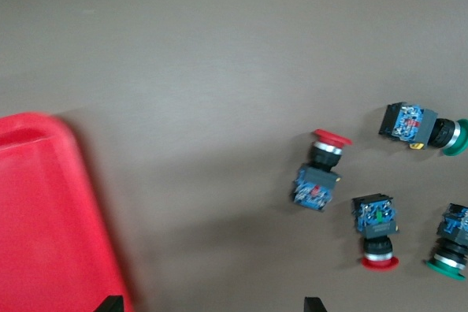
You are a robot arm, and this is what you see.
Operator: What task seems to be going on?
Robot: The gripper seems to be picking up push-button switches, perhaps to put them in the red tray.
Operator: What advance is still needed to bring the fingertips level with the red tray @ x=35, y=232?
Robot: 167mm
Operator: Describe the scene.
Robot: A red tray sits at the left on a plain grey surface. On the right are four push-button switches with blue, dark-bodied contact blocks, two with red caps and two with green caps. Two dark gripper tips show at the bottom edge.
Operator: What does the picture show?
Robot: It shows four red- and green-capped push-button switches and a red tray on a grey surface, seen from above.
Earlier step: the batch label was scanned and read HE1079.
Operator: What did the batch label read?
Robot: The batch label read HE1079.
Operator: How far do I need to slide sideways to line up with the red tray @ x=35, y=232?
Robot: 207mm to the left
